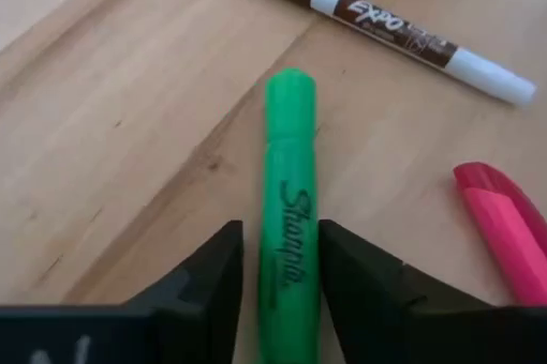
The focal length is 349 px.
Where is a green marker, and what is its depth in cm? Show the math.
Pixel: (287, 186)
Edges: (262, 218), (317, 218)
Apparent span = 317 - 262 = 55 px
Physical span ≈ 1.5 cm
Distance = focal length · physical span / apparent span = 349 · 1.5 / 55 = 9.5 cm
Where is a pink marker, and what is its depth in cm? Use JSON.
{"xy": [510, 235], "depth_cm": 9.4}
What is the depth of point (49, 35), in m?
0.129
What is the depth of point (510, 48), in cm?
12.1
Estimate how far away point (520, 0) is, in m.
0.128
